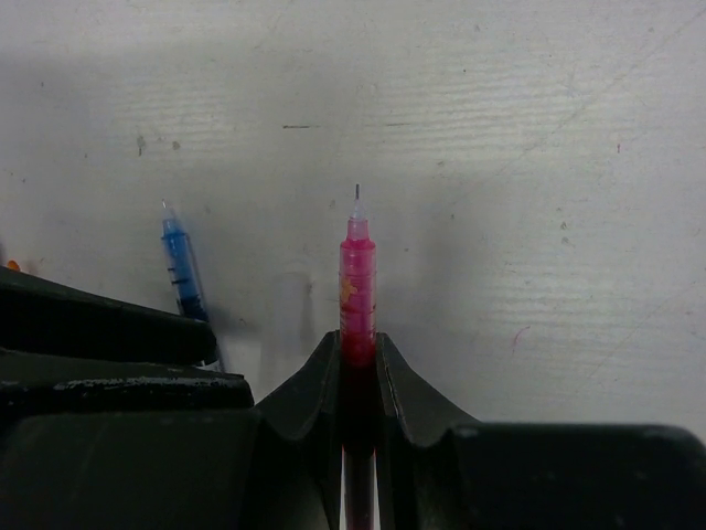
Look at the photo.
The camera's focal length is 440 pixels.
the point at (113, 199) → the point at (296, 245) length (centimetres) ... 7.9
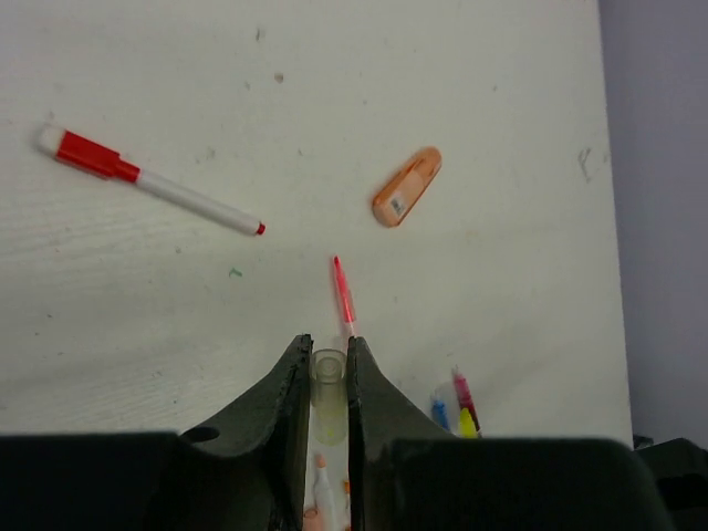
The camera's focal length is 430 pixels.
the point at (248, 430) → the point at (462, 253) length (centimetres) ... 33.5
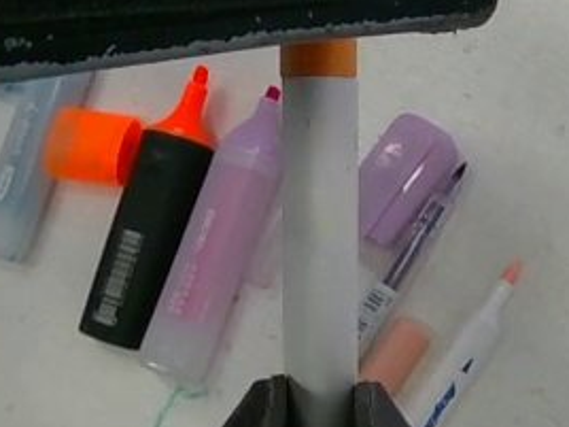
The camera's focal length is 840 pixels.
the point at (94, 379) → the point at (243, 18) length (centimetres) ... 21.8
